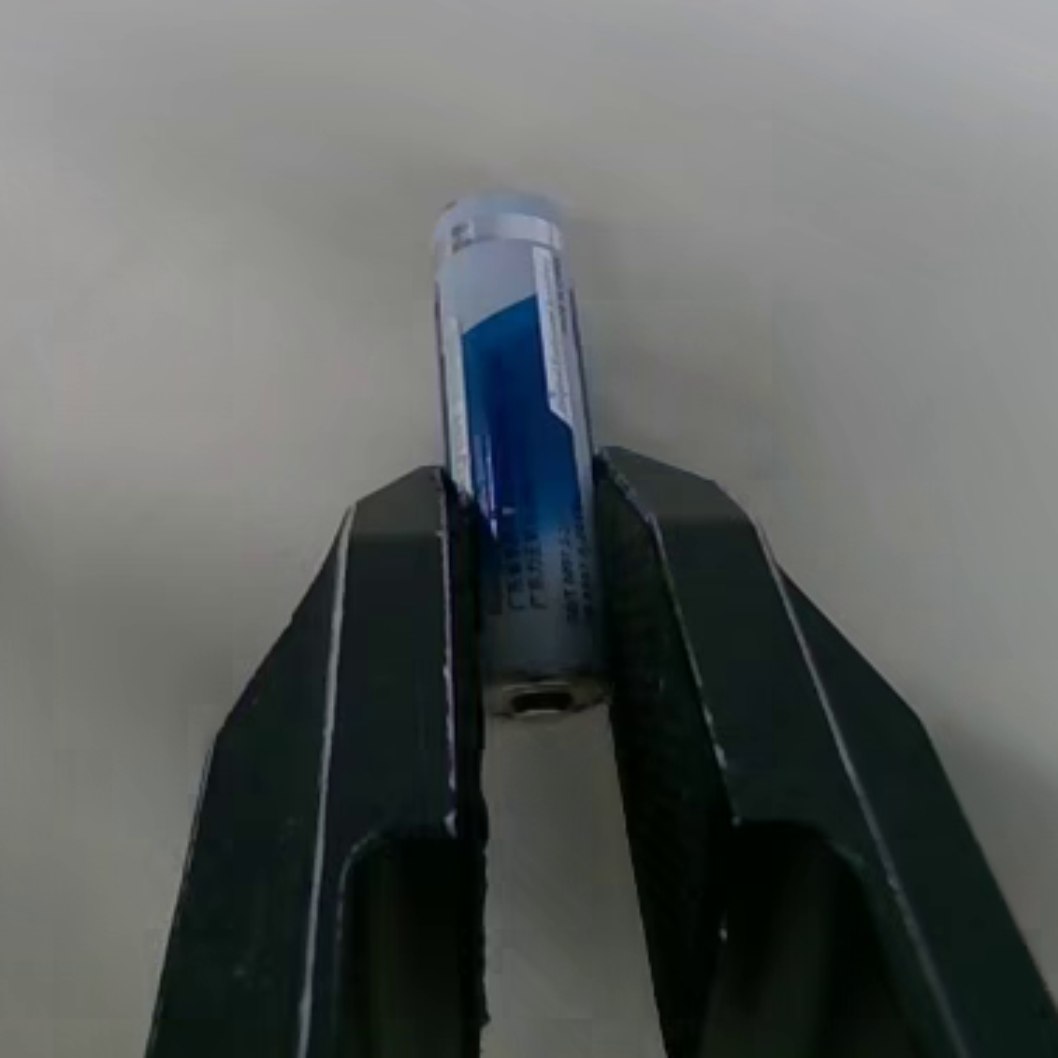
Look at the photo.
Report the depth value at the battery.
Roughly 94 mm from the viewpoint.
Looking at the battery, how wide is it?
12 mm wide.
